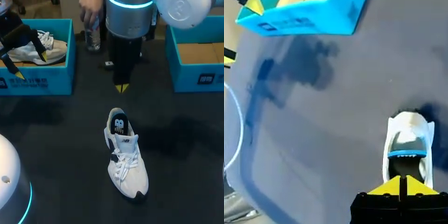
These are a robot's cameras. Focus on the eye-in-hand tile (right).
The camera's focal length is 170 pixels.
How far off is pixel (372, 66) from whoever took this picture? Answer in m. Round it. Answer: About 0.35 m.
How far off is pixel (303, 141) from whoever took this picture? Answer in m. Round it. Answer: About 0.43 m.
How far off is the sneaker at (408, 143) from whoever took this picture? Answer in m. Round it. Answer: About 0.23 m.
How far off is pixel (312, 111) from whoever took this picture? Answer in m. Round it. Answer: About 0.42 m.
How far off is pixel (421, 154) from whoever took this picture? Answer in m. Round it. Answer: About 0.21 m.
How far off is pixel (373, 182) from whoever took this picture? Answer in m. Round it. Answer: About 0.35 m.
